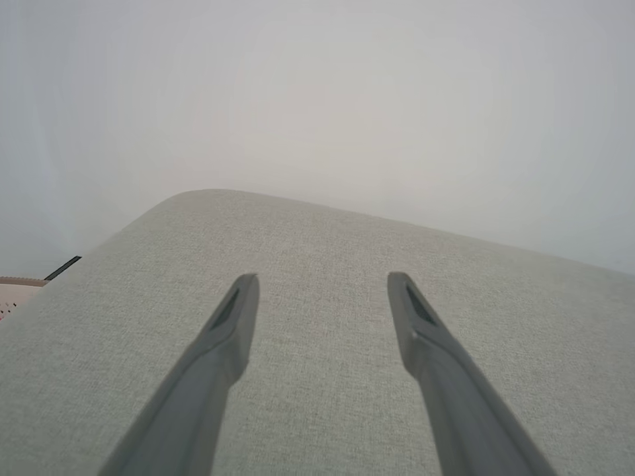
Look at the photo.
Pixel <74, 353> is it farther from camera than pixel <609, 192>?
No
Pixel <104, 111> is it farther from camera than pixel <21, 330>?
Yes
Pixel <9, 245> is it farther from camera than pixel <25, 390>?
Yes
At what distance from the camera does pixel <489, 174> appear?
About 0.594 m
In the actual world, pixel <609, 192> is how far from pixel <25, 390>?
About 0.868 m
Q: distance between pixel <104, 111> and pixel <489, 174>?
About 0.749 m
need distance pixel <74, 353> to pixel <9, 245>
About 0.688 m
